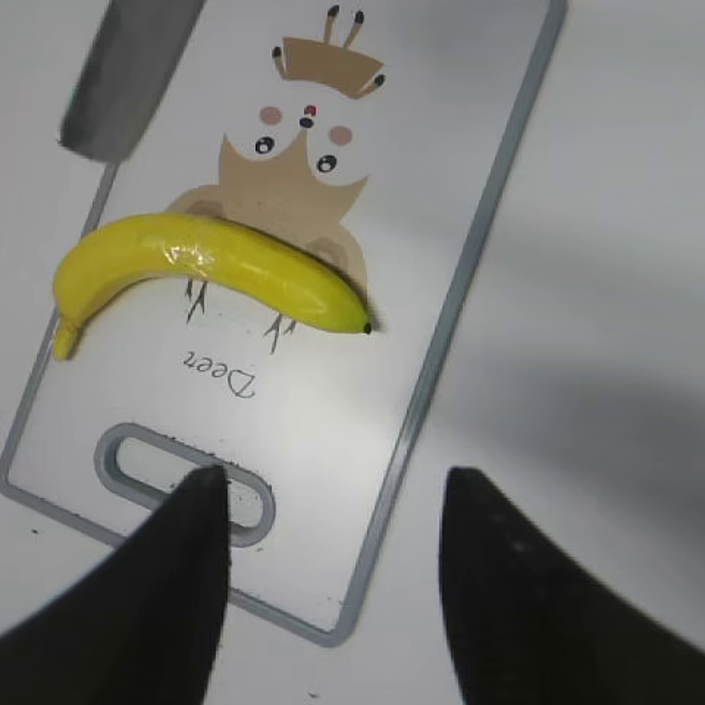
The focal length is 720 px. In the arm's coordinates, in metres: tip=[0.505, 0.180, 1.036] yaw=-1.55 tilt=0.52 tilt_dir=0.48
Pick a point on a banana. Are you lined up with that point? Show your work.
Banana: at (137, 248)
Where the gripper would land: (448, 447)
Offset right in the picture ~ -0.158 m
Offset up in the picture ~ 0.101 m
Picture right, in the arm's axes = (cos(yaw), sin(yaw)) = (cos(-1.55), sin(-1.55)) = (0.021, -1.000)
Picture up, in the arm's axes = (-sin(yaw), cos(yaw)) = (1.000, 0.021)
Move = offset right * picture right + offset up * picture up = -0.158 * (0.021, -1.000) + 0.101 * (1.000, 0.021) = (0.098, 0.160) m
Target = tip + move = (0.505, 0.180) + (0.098, 0.160) = (0.603, 0.340) m
Distance to move = sqrt(0.098**2 + 0.160**2) = 0.188 m
Lined up (within 0.02 m)? 0.188 >= 0.02, so no
